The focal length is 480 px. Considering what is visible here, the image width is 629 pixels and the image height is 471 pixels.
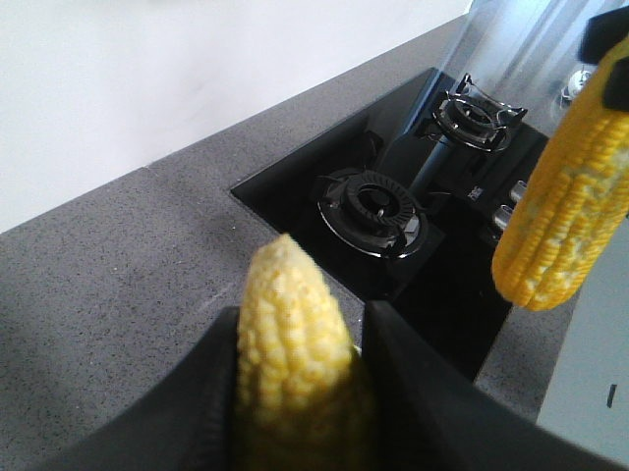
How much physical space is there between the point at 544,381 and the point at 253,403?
26.16 inches

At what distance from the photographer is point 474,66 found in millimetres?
1260

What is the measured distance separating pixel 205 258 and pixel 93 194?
6.49 inches

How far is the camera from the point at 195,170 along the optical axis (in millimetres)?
700

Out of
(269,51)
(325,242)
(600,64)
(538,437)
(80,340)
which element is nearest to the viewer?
(538,437)

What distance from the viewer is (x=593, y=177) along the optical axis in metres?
0.238

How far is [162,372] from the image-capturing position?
488 mm

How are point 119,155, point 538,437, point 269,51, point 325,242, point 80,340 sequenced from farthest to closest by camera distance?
1. point 269,51
2. point 325,242
3. point 119,155
4. point 80,340
5. point 538,437

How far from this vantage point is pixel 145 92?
0.588 m

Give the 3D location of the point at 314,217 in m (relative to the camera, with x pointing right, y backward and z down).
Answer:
(0.016, -0.702, 0.008)

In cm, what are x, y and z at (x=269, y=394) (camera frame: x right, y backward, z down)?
(-0.5, -7.8, 2.9)

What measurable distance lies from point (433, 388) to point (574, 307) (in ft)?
2.535

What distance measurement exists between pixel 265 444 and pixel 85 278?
0.528 m

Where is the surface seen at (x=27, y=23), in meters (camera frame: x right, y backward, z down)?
(-0.235, -0.416, -0.160)

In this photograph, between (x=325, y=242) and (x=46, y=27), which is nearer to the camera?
(x=46, y=27)

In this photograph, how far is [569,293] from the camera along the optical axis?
0.279m

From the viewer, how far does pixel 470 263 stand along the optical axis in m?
0.734

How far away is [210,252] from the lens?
2.000 feet

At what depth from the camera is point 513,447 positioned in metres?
0.063

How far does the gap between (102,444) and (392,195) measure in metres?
0.690

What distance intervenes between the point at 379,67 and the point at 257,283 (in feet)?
3.495

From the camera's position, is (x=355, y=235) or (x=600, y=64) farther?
(x=355, y=235)

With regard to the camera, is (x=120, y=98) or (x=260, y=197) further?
(x=260, y=197)
